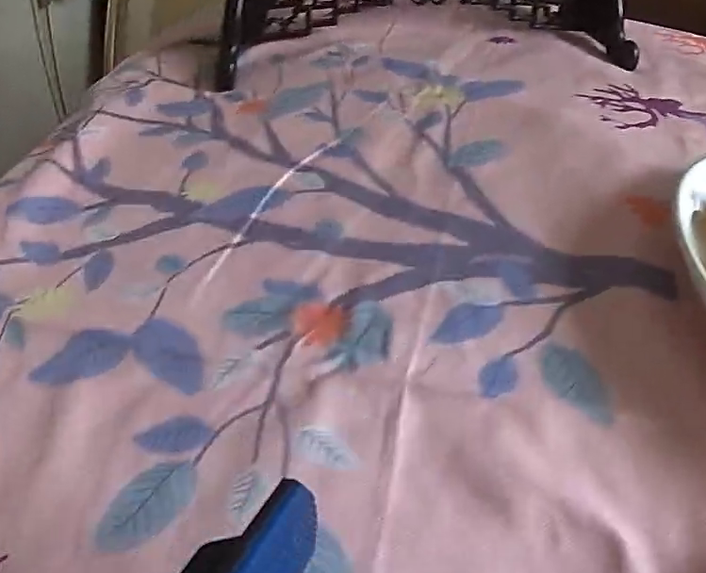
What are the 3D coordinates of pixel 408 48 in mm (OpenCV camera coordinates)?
(40, -210, 482)

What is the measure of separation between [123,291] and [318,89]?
23.1 centimetres

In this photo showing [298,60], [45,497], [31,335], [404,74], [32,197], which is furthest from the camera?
[298,60]

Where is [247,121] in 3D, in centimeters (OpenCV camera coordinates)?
(-7.9, -11.5, 39.6)

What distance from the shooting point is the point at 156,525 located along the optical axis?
183mm

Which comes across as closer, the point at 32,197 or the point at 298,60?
the point at 32,197

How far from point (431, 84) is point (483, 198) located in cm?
15.3

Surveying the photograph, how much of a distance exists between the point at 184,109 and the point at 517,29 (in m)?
0.340

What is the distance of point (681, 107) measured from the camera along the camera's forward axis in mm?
419

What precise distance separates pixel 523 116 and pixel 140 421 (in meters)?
0.310

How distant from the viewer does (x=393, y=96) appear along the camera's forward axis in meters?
0.410

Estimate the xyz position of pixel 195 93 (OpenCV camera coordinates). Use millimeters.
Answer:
(-134, -153, 441)

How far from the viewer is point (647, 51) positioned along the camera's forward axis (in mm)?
527

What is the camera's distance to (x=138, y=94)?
435mm

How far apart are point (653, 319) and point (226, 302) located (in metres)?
0.197

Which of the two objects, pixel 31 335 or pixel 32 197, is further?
pixel 32 197

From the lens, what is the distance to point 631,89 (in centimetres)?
43.8

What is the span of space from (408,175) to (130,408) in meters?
0.200

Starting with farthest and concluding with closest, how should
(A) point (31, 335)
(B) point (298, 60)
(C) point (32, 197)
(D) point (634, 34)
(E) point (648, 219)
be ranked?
(D) point (634, 34), (B) point (298, 60), (C) point (32, 197), (E) point (648, 219), (A) point (31, 335)

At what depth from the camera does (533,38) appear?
20.59 inches

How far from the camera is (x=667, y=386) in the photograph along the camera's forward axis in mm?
213

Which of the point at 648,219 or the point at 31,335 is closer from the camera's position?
the point at 31,335

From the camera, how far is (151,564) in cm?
17.2
